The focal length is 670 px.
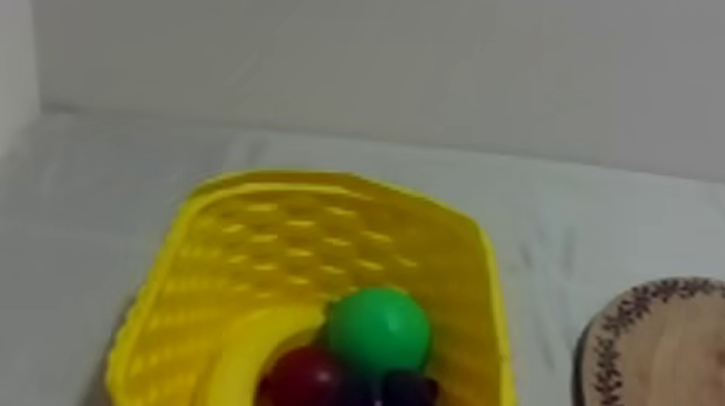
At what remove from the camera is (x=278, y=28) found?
0.70 meters

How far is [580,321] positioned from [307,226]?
0.23 meters

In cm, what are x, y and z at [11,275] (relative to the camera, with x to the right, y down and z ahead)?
(-29.1, 5.8, 50.0)

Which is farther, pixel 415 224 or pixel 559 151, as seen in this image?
pixel 559 151

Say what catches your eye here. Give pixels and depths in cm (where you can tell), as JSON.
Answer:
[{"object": "round green fruit", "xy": [378, 330], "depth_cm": 40.9}, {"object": "yellow basket", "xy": [318, 240], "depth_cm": 46.4}, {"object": "small red fruit", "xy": [304, 384]}, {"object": "banana", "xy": [226, 398], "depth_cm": 40.4}]

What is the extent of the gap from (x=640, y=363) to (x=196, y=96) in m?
0.54

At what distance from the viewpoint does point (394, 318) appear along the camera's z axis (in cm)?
41.7

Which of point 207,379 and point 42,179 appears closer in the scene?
point 207,379

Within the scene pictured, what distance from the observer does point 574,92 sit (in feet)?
2.35

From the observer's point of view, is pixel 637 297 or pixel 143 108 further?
pixel 143 108

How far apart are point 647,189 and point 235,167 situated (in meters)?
0.46

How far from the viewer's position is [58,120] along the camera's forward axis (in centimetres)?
74.1

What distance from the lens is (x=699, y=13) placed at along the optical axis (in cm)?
65.9

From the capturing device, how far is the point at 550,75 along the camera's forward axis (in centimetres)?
70.8

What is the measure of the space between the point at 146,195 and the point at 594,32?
19.39 inches

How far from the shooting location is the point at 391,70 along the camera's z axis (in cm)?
71.7

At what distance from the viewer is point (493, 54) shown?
701 millimetres

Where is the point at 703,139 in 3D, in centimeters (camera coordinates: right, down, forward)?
(41.1, -7.9, 73.4)
